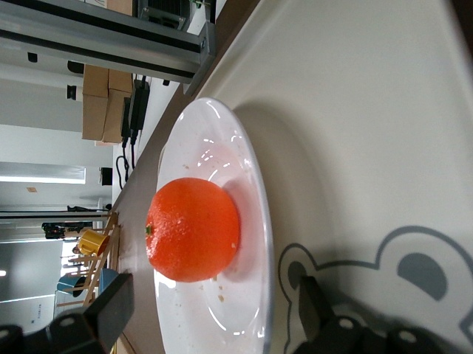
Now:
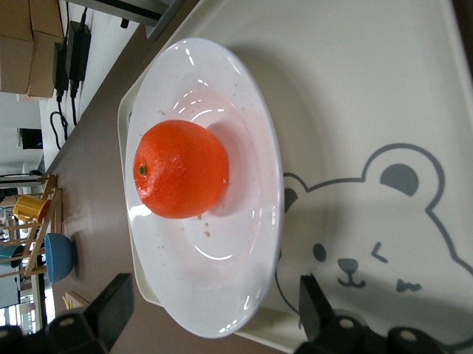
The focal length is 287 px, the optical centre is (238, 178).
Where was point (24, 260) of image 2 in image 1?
[84, 291]
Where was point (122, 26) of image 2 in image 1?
[165, 85]
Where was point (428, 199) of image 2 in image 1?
[461, 309]
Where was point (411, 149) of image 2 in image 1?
[434, 236]
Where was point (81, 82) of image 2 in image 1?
[140, 130]
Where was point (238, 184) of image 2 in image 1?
[249, 249]
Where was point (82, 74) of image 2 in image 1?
[141, 124]
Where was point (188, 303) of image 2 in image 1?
out of view
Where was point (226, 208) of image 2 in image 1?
[238, 273]
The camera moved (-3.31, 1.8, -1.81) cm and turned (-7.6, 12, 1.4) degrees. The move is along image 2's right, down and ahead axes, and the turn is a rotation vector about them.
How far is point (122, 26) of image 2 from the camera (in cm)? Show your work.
In image 1: (165, 85)
Lens distortion: small
Without the rotation = (165, 85) rotated by (7.6, -12, -1.4) degrees = (87, 33)
Disparity in x = 87 − 122 = -35 px
Pixels from centre = 87 − 238 = -151 px
Depth = (focal length × move right − pixels from centre × move ahead) ÷ disparity = (287 × (-3.31) − (-151) × (-1.81)) ÷ (-35) = (-949.97 − 273.31) ÷ (-35) = -1223.28 ÷ (-35) = 35.0 cm
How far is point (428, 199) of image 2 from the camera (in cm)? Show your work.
In image 1: (461, 309)
Lens distortion: small
Without the rotation = (461, 309) rotated by (7.6, -12, -1.4) degrees = (372, 249)
Disparity in x = 372 − 428 = -56 px
Pixels from centre = 372 − 238 = 134 px
Depth = (focal length × move right − pixels from centre × move ahead) ÷ disparity = (287 × (-3.31) − 134 × (-1.81)) ÷ (-56) = (-949.97 − (-242.54)) ÷ (-56) = -707.43 ÷ (-56) = 12.6 cm
